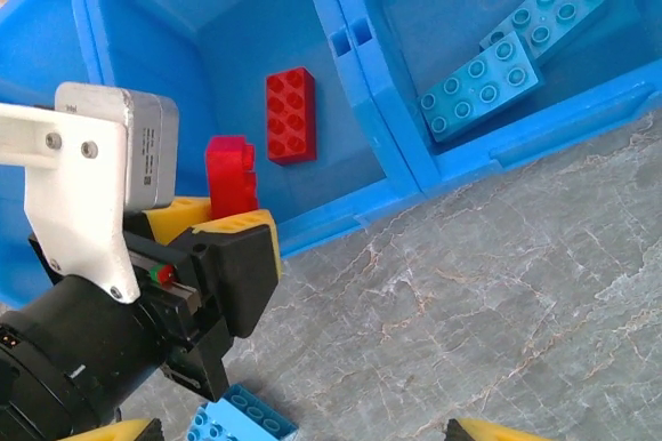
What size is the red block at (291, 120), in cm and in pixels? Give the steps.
Real span ≈ 6.7 cm
Edges: (290, 70), (292, 162)
Apparent span = √((292 − 290)² + (162 − 70)²) = 92 px
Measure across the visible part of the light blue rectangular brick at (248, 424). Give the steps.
Real span ≈ 3.3 cm
Edges: (237, 437), (265, 405)
Apparent span = √((265 − 237)² + (437 − 405)²) = 43 px
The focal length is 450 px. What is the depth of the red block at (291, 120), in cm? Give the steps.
Depth = focal length × real span ÷ apparent span = 450 × 6.7 ÷ 92 = 32.8 cm
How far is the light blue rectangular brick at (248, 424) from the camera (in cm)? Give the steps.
Depth = focal length × real span ÷ apparent span = 450 × 3.3 ÷ 43 = 34.5 cm
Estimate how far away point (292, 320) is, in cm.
34.3
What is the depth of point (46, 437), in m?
0.15
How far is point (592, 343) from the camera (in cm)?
25.8
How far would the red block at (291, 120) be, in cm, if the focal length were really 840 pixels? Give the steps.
Depth = focal length × real span ÷ apparent span = 840 × 6.7 ÷ 92 = 61.2 cm
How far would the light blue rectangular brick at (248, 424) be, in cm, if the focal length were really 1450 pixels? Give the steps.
Depth = focal length × real span ÷ apparent span = 1450 × 3.3 ÷ 43 = 111.3 cm
